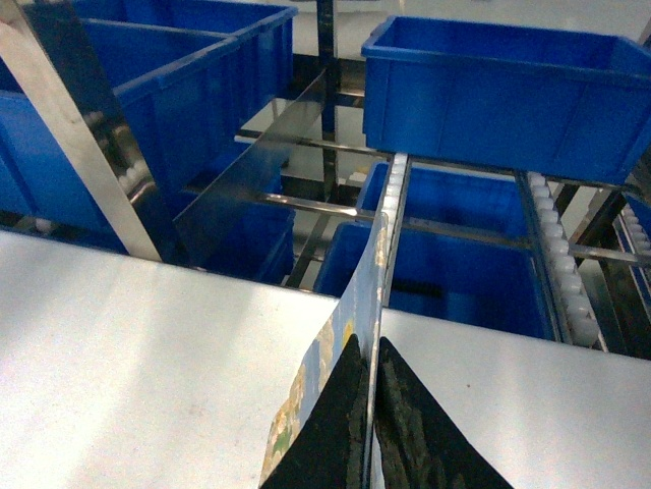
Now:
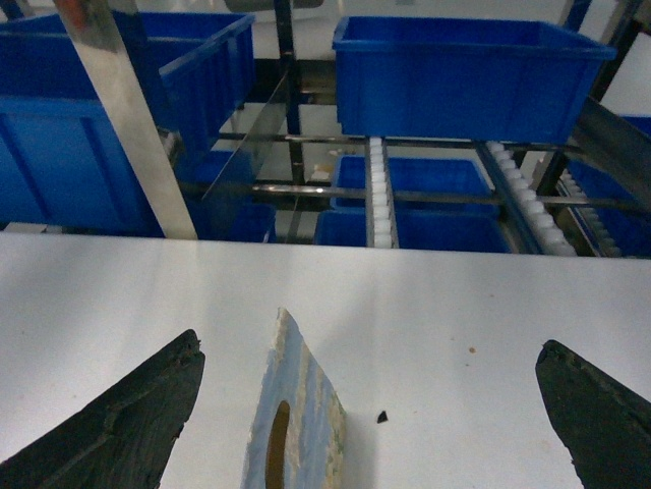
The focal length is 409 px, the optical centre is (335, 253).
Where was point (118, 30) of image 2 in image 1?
[36, 39]
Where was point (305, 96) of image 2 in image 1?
[343, 97]
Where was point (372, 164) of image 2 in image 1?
[390, 186]
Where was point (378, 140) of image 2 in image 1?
[404, 158]
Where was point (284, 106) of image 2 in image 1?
[316, 107]
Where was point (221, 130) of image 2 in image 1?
[244, 128]
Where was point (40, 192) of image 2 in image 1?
[25, 185]
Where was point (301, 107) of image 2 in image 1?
[337, 108]
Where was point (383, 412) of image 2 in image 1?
out of view
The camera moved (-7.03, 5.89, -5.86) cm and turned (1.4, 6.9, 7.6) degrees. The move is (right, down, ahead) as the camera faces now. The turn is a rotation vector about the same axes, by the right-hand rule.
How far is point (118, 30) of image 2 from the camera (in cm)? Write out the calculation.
In image 1: (36, 39)
Lens distortion: small
Corrected for the turn = (36, 39) rotated by (-1.4, -6.9, -7.6) degrees = (-72, 78)
Disparity in x = -72 − 118 = -190 px
Pixels from centre = -72 − 335 = -407 px
Depth = (focal length × move right − pixels from centre × move ahead) ÷ disparity = (409 × (-7.03) − (-407) × (-5.86)) ÷ (-190) = (-2875.27 − 2385.02) ÷ (-190) = -5260.29 ÷ (-190) = 27.7 cm
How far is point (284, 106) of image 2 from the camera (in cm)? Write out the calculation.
In image 1: (316, 107)
Lens distortion: small
Corrected for the turn = (316, 107) rotated by (-1.4, -6.9, -7.6) degrees = (248, 123)
Disparity in x = 248 − 284 = -36 px
Pixels from centre = 248 − 335 = -87 px
Depth = (focal length × move right − pixels from centre × move ahead) ÷ disparity = (409 × (-7.03) − (-87) × (-5.86)) ÷ (-36) = (-2875.27 − 509.82) ÷ (-36) = -3385.09 ÷ (-36) = 94.0 cm
